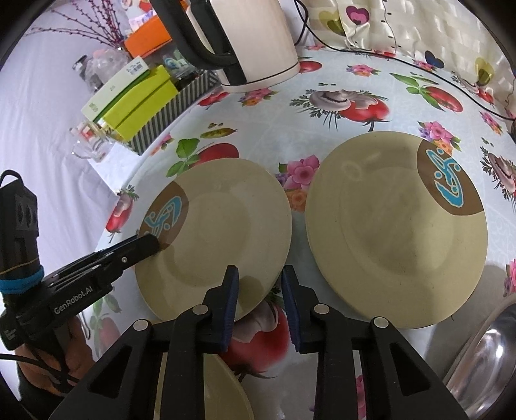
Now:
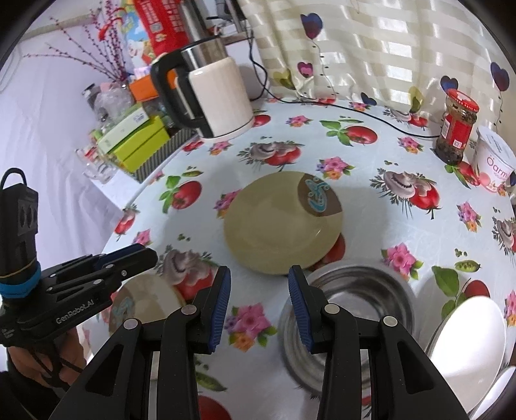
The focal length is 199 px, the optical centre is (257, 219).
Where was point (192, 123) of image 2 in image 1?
[214, 60]
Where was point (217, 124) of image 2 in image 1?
[250, 65]
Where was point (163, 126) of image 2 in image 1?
[170, 78]
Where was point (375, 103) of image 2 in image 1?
[442, 66]
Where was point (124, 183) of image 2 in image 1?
[121, 157]
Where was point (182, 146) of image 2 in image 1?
[197, 101]
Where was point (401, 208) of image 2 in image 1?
[512, 207]
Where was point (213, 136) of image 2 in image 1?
[245, 81]
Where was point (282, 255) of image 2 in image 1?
[418, 286]
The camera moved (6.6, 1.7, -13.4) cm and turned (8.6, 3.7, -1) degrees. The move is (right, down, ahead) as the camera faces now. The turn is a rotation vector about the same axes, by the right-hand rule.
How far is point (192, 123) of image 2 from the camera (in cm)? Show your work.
In image 1: (214, 60)
Lens distortion: too large to triangulate
Estimated depth ≈ 34.9 cm
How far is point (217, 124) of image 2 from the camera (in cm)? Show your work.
In image 1: (250, 65)
Lens distortion: too large to triangulate
Estimated depth ≈ 38.5 cm
